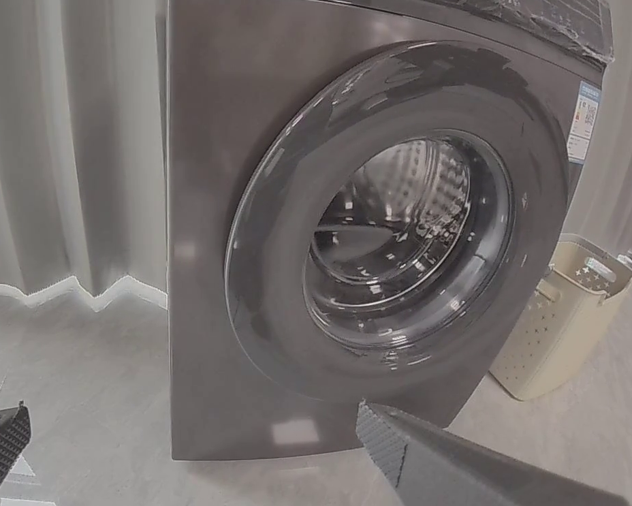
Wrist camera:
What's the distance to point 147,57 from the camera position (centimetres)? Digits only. 62.9
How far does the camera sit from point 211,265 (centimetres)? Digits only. 36.3
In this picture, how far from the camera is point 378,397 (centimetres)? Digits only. 59.7
